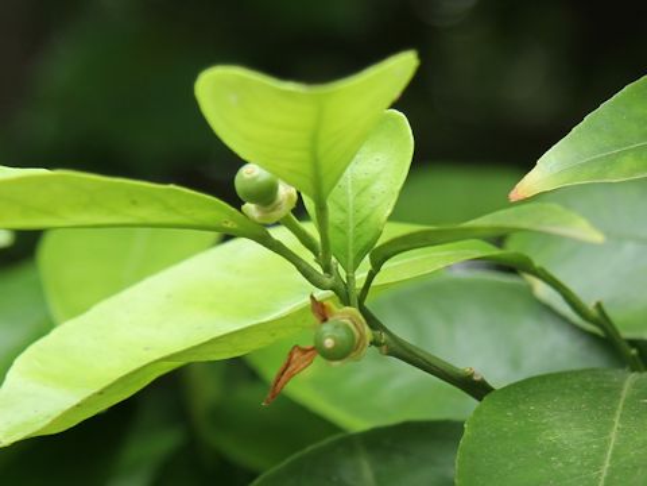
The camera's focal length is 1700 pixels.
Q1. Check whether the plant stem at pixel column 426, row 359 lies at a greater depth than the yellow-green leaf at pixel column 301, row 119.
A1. yes

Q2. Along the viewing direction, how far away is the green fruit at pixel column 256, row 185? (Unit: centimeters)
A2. 32.5 cm, roughly.

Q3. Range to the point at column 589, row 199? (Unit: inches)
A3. Somewhere near 19.8 in.

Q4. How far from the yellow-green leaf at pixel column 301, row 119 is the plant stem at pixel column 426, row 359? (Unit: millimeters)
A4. My estimate is 74 mm.

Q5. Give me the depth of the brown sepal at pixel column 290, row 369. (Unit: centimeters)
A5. Estimated at 33.5 cm.

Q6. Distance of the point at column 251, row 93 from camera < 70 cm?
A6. yes

